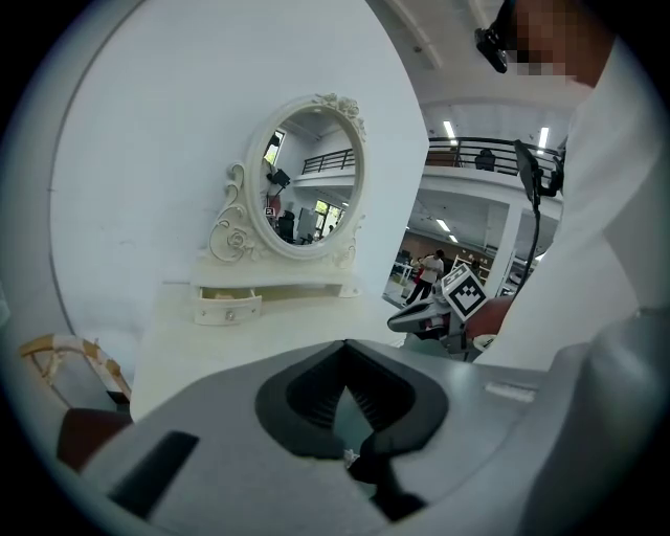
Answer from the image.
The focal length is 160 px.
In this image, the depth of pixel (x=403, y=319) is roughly 29.0 cm.
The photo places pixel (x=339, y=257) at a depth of 79.5 cm.
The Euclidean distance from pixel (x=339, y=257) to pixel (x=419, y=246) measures 619.4 cm.
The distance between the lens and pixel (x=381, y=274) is 121.0 cm.
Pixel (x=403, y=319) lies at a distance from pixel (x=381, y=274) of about 94.5 cm.
